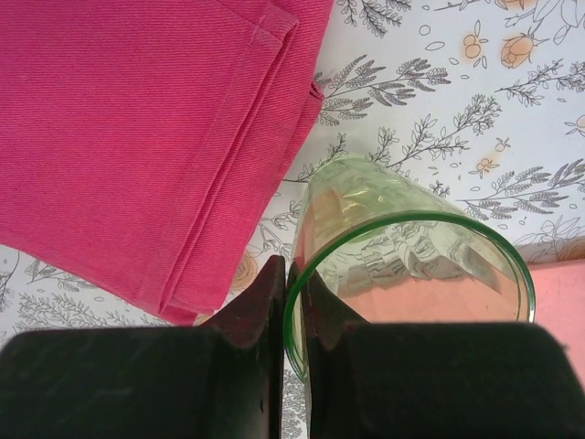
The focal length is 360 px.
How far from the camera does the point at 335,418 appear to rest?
53 mm

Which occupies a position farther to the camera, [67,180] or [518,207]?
[518,207]

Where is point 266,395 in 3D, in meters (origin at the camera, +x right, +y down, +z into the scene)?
(-0.004, 0.030, 0.061)

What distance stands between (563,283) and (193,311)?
0.277 m

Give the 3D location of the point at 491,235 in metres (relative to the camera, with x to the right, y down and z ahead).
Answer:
(0.065, 0.005, 0.115)

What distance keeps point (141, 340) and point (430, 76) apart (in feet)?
0.776

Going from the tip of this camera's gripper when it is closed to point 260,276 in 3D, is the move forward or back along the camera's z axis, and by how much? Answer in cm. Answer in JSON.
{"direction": "back", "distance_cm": 3.1}

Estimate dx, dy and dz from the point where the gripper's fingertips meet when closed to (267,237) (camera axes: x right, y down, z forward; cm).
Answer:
(-1.7, -0.6, 11.5)

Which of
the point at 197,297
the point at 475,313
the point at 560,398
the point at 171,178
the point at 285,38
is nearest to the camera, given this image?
the point at 560,398

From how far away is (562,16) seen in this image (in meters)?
0.207

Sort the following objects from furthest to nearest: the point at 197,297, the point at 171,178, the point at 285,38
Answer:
the point at 197,297 → the point at 171,178 → the point at 285,38

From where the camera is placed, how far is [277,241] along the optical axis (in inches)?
10.44

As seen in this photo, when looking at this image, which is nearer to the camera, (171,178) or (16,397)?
(16,397)

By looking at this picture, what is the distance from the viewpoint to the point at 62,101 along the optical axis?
19.3 cm

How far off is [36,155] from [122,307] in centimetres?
13.9

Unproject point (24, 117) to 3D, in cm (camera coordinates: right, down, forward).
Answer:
(-14.7, -5.7, 19.6)

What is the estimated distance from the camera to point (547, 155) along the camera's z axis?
236 mm

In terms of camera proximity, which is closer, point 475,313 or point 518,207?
point 475,313

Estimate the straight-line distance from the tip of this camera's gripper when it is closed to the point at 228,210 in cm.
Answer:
8.3

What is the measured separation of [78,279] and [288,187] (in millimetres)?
184

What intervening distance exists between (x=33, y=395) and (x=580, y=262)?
32.6 centimetres

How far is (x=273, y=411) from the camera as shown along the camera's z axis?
0.075 meters

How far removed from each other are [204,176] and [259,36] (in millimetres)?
80

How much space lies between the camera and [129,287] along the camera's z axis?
236 millimetres

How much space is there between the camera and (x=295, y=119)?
0.672 feet

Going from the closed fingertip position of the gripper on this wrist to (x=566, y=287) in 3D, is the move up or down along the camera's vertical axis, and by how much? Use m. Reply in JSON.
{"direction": "down", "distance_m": 0.032}

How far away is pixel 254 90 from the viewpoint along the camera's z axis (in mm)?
187
